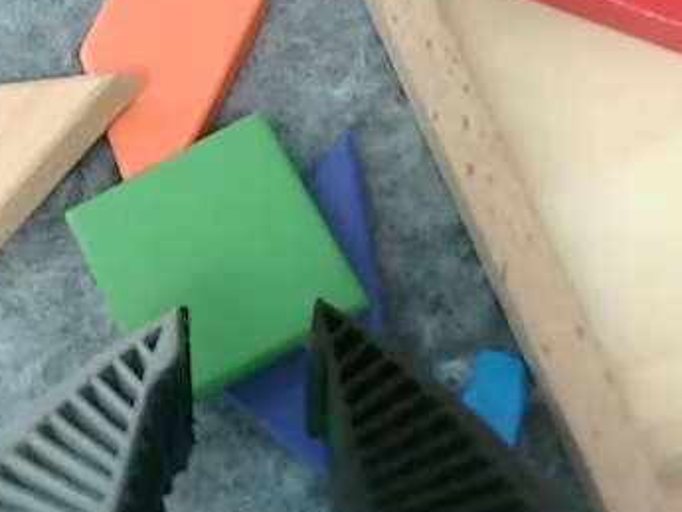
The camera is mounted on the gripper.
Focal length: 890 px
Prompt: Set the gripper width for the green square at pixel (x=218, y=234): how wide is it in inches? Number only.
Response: 1.4

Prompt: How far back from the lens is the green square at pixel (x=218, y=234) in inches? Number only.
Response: 5.4

